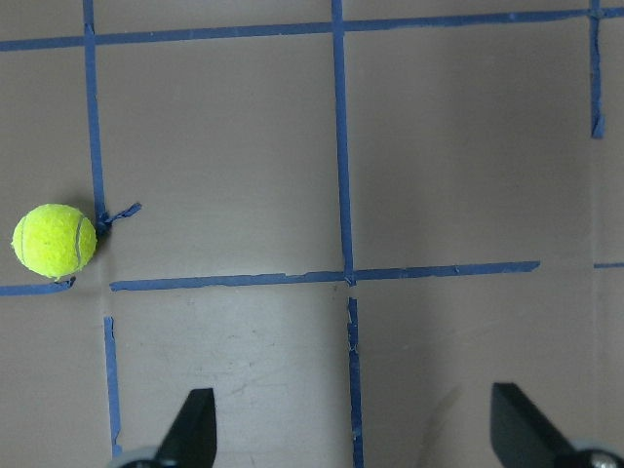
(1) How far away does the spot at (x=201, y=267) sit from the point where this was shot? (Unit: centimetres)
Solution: 44 cm
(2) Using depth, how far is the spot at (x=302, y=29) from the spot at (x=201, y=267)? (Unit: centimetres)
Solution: 25 cm
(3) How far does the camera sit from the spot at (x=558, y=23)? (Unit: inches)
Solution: 17 in
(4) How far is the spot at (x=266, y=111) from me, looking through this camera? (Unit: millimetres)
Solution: 434 mm
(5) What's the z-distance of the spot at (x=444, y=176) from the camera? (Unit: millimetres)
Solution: 435 mm
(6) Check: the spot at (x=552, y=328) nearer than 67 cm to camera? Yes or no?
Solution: yes
